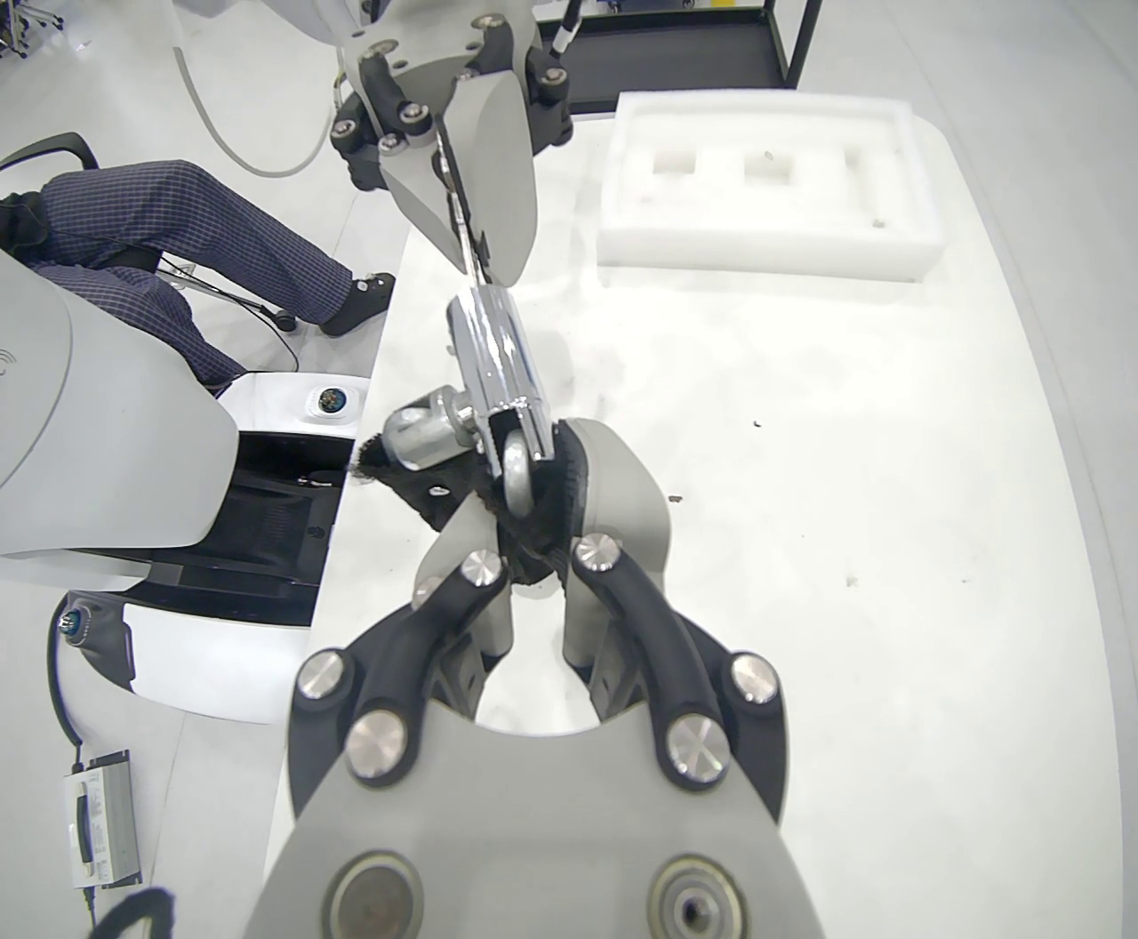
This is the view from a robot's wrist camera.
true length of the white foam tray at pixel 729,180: 30.1 cm
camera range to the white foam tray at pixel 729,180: 39.3 cm
